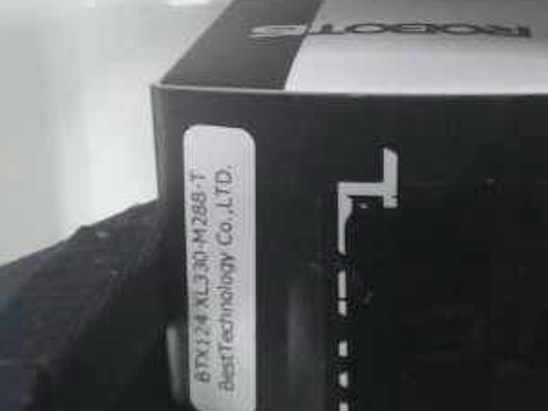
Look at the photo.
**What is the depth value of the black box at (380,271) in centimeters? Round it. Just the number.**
13

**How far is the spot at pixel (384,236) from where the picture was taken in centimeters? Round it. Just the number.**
13

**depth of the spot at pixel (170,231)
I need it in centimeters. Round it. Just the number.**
13

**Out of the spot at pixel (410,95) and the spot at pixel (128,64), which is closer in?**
spot at pixel (410,95)

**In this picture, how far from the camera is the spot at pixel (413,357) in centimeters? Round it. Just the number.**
13

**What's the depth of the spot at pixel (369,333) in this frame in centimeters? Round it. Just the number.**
13

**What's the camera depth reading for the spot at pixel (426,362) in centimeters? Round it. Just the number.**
13

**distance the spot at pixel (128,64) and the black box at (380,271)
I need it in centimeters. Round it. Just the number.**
8

